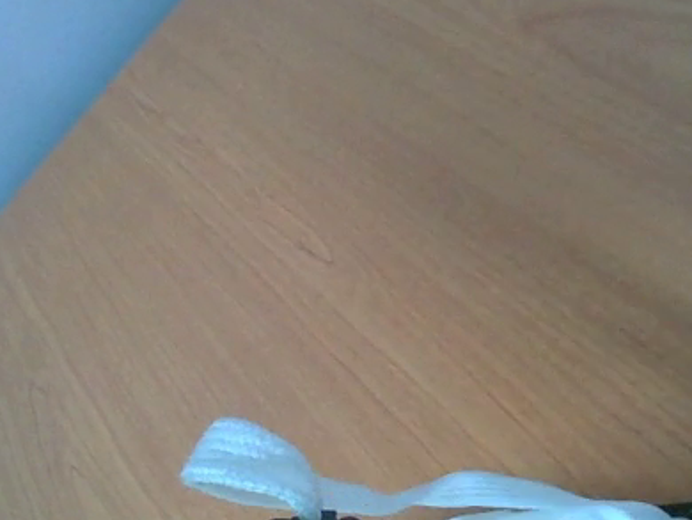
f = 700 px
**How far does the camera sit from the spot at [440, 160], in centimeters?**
The spot at [440, 160] has a depth from the camera of 37.6 centimeters.

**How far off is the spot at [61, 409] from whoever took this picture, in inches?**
The range from the camera to the spot at [61, 409] is 17.3 inches.

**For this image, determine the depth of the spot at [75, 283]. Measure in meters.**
The distance from the camera to the spot at [75, 283] is 0.490 meters.

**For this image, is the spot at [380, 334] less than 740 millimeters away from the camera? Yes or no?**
yes

